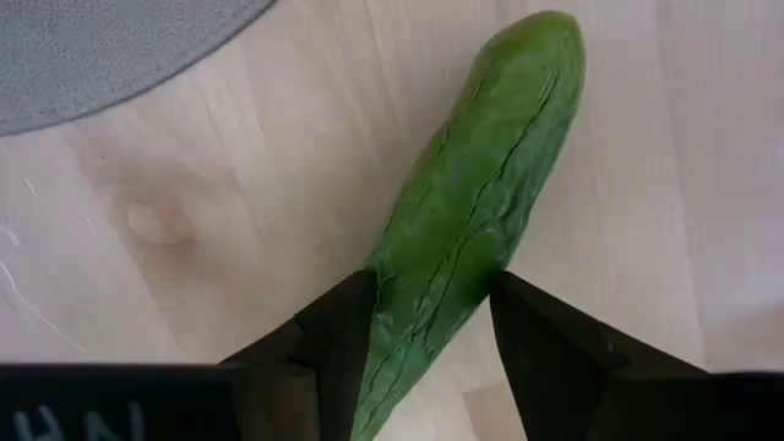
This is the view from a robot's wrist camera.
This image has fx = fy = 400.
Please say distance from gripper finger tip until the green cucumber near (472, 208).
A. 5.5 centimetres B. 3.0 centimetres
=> B
